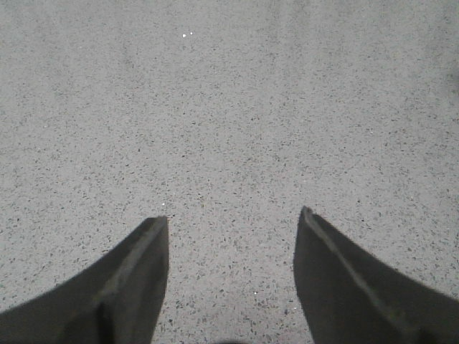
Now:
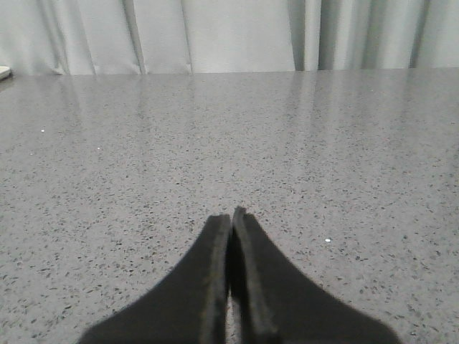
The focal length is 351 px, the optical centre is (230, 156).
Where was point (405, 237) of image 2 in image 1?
[359, 201]
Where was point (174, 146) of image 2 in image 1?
[171, 108]
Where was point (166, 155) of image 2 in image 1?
[166, 121]
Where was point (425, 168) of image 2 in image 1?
[384, 123]
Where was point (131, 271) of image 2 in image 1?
hidden
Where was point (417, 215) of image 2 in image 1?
[370, 178]
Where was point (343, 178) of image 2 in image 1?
[318, 140]
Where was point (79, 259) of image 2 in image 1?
hidden
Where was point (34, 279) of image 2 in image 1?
hidden
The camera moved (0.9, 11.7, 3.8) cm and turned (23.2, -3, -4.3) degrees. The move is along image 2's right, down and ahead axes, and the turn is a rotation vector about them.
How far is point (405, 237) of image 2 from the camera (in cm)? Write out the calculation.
Match in image 1: (359, 201)
Lens distortion: small
With the camera's turn undone = (359, 201) rotated by (-23.2, 3, 4.3) degrees = (393, 379)
Parallax in y = 379 - 237 = 142 px
Pixels from centre = 379 - 156 = 223 px
Depth = (focal length * move down - pixels from centre * move ahead) / parallax = (351 * 11.7 - 223 * 3.8) / 142 = (4106.7 - 847.4) / 142 = 3259.3 / 142 = 23.0 cm
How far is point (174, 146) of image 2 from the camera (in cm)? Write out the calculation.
Match in image 1: (171, 108)
Lens distortion: small
With the camera's turn undone = (171, 108) rotated by (-23.2, 3, 4.3) degrees = (187, 249)
Parallax in y = 249 - 146 = 103 px
Pixels from centre = 249 - 156 = 93 px
Depth = (focal length * move down - pixels from centre * move ahead) / parallax = (351 * 11.7 - 93 * 3.8) / 103 = (4106.7 - 353.4) / 103 = 3753.3 / 103 = 36.4 cm
